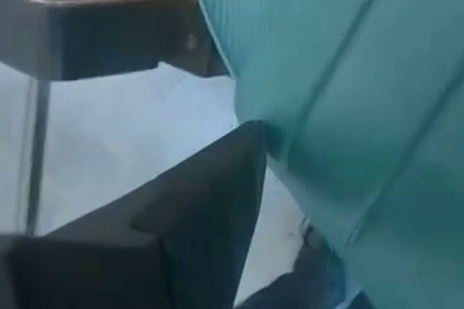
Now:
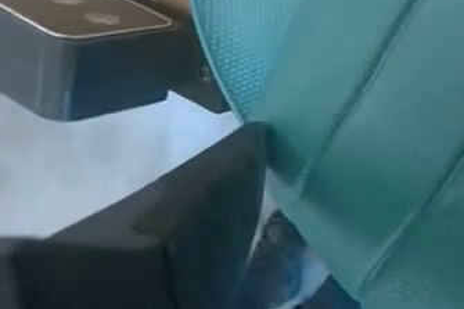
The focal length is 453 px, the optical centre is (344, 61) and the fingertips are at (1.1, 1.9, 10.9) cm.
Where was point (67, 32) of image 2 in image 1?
[54, 1]
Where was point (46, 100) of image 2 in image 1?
[42, 63]
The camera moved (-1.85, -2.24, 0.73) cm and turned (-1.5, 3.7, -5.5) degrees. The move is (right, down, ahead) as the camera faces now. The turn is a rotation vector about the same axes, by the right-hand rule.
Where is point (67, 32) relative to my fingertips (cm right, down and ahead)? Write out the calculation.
Same point in image 1: (54, 1)
Lens distortion: small
Without the rotation = (54, 1) rotated by (1.5, -3.7, 5.5) degrees = (18, -44)
Disparity in y = -44 - 32 = -76 px
Pixels from centre = -44 - 61 = -105 px
Depth = (focal length · move down - pixels from centre · move ahead) / disparity = (453 · (-2.24) - (-105) · 0.73) / (-76) = (-1014.72 - (-76.65)) / (-76) = -938.07 / (-76) = 12.3 cm
Right of the camera = (x - centre x) · depth / focal length = (67 - 344) · 12.3 / 453 = -7.5 cm
Down from the camera = (y - centre y) · depth / focal length = (32 - 61) · 12.3 / 453 = -0.8 cm
From the fingertips = (right, down, depth) - fingertips = (-7.5, -0.8, 12.3) - (1.1, 1.9, 10.9) = (-8.6, -2.7, 1.4) cm
Between the fingers? no
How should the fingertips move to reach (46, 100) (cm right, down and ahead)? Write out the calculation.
Same point in image 1: (42, 63)
Lens distortion: small
Without the rotation = (42, 63) rotated by (1.5, -3.7, 5.5) degrees = (-1, 19)
Disparity in y = 19 - 100 = -81 px
Pixels from centre = 19 - 61 = -42 px
Depth = (focal length · move down - pixels from centre · move ahead) / disparity = (453 · (-2.24) - (-42) · 0.73) / (-81) = (-1014.72 - (-30.66)) / (-81) = -984.06 / (-81) = 12.1 cm
Right of the camera ≈ -8.1 cm
Down from the camera ≈ 1.1 cm
From the fingertips = (right, down, depth) - fingertips = (-8.1, 1.1, 12.1) - (1.1, 1.9, 10.9) = (-9.2, -0.8, 1.2) cm
Between the fingers? no
